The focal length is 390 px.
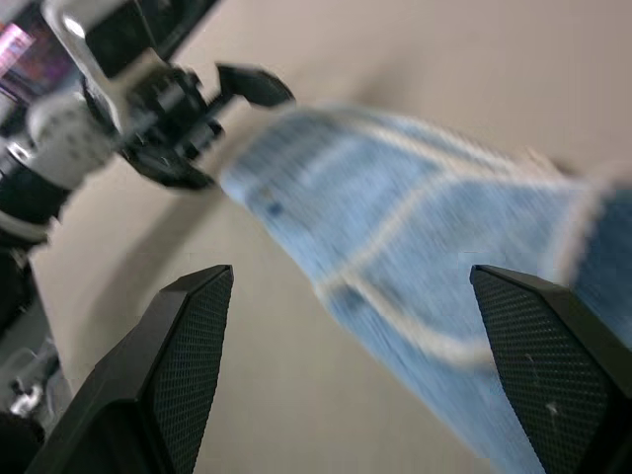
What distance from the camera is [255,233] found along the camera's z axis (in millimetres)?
285

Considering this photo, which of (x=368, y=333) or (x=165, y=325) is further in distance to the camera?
(x=368, y=333)

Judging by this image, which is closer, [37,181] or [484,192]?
[484,192]

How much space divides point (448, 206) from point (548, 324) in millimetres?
140

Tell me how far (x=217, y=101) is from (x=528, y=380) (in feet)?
0.912

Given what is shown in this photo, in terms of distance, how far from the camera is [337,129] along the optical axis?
289 millimetres

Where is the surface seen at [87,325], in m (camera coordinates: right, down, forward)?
(-0.199, 0.078, 0.344)

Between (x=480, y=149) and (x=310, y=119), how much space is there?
0.469 ft

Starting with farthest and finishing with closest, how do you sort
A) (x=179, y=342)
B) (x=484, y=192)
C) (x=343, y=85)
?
(x=343, y=85) > (x=484, y=192) > (x=179, y=342)

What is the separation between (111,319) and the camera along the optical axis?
0.331 metres

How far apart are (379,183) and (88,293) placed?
0.977 ft

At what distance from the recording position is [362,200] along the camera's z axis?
0.238 m

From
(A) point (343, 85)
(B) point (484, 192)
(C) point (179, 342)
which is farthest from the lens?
(A) point (343, 85)

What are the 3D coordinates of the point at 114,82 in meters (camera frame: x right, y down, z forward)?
(-0.130, -0.102, 0.254)

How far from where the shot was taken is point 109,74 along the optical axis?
24.9 centimetres

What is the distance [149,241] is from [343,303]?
0.221 m

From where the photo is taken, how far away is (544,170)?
0.189m

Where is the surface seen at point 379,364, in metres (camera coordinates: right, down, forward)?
(0.034, 0.063, 0.191)

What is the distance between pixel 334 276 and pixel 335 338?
35 mm

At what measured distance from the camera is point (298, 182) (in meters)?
0.281

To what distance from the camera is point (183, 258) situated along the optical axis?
0.317m

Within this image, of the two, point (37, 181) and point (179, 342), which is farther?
point (37, 181)

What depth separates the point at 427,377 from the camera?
0.173 metres
